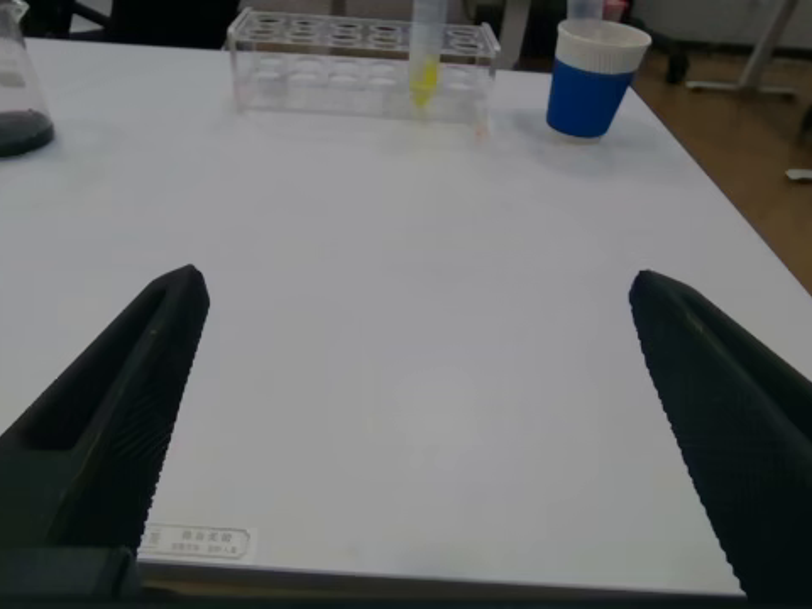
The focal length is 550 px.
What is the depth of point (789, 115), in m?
2.53
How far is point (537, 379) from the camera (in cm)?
29.6
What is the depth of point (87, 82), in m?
0.55
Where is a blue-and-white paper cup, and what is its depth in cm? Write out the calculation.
Position in the image: (603, 48)
Endpoints: (554, 74), (629, 84)
Size in the image = sqrt((629 - 554)**2 + (84 - 74)**2) = 76 px
True size ~ 6.4 cm
Depth = focal length * true size / size in the image = 550 * 6.4 / 76 = 46.3 cm
